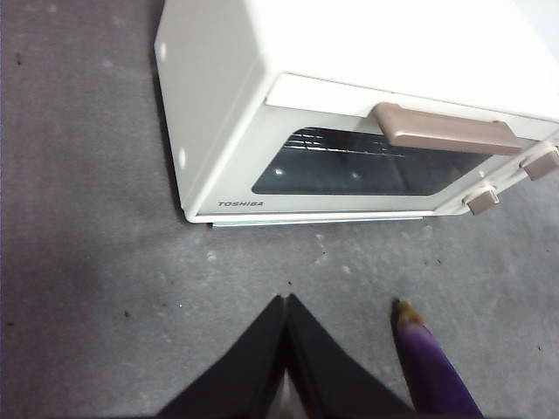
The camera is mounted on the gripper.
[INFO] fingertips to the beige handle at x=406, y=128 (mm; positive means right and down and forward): [72, -33, 138]
